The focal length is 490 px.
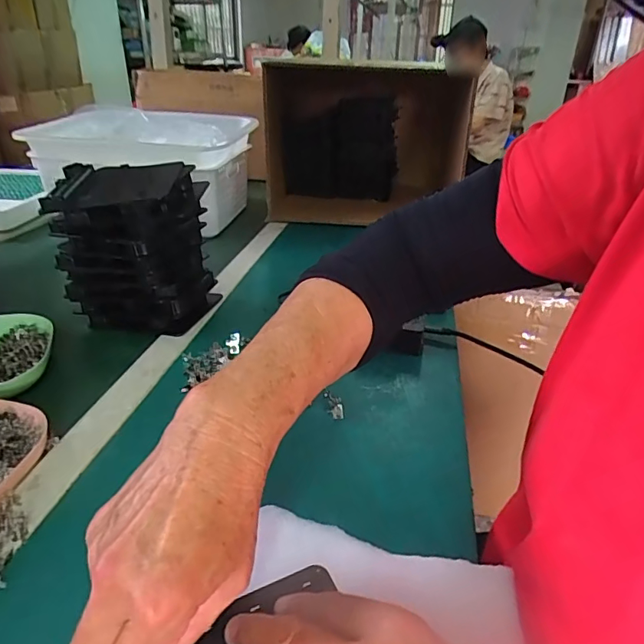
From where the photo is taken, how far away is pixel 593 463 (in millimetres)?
234

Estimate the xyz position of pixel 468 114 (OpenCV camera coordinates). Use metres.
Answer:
(0.240, -0.339, 0.795)

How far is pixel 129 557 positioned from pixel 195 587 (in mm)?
30

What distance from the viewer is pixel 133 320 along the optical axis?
570 mm

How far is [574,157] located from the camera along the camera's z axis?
0.816 ft

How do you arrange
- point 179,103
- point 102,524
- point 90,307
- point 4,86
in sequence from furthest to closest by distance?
point 4,86
point 179,103
point 90,307
point 102,524

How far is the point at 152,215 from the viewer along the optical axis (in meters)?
0.50

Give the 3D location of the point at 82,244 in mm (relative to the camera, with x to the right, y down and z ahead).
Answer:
(-260, -84, 528)

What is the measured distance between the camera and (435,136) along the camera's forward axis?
1.09 metres

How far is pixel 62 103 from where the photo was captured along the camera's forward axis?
2336mm

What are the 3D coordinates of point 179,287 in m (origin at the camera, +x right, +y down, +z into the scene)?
(-0.161, -0.038, 0.549)

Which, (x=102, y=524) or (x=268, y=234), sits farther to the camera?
(x=268, y=234)

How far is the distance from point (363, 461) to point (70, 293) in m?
0.39

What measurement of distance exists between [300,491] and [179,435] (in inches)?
6.90

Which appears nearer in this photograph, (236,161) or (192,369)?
(192,369)

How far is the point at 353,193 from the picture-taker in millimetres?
1058

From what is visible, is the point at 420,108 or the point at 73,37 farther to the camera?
the point at 73,37

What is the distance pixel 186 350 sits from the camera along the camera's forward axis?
1.749 ft

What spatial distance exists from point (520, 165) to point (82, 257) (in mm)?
462

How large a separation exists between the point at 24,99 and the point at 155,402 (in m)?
2.40

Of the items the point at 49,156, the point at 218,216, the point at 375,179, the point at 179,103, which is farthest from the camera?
the point at 179,103

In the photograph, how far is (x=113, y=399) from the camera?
1.509 feet

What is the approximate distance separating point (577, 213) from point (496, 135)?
2222 mm
